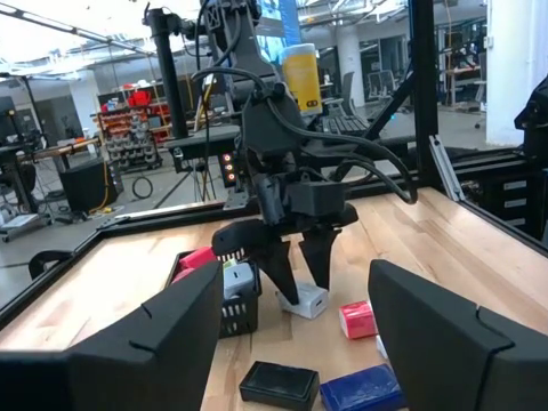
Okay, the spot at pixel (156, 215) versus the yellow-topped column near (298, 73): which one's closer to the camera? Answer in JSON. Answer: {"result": "spot at pixel (156, 215)"}
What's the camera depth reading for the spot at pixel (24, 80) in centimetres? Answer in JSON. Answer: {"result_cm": 416.6}
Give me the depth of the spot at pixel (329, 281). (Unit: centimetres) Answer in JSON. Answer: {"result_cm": 44.1}
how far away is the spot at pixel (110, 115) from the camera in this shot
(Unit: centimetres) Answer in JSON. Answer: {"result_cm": 434.1}
